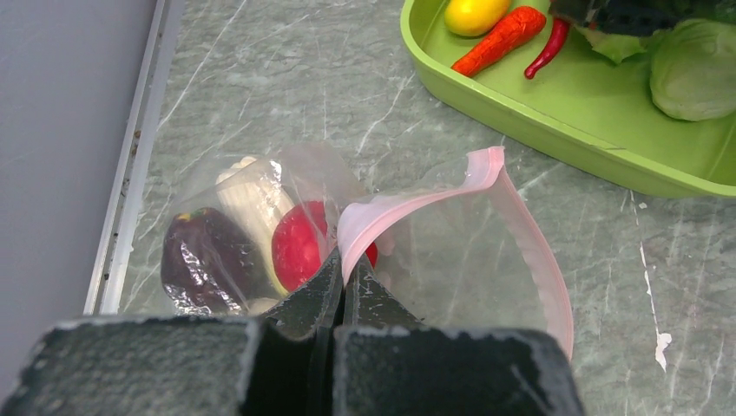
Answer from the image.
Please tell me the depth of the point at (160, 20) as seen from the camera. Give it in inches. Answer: 18.9 inches
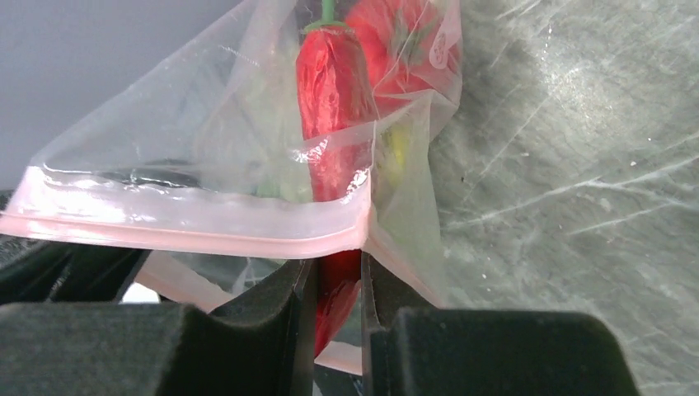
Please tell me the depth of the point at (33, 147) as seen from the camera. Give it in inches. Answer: 17.3 inches
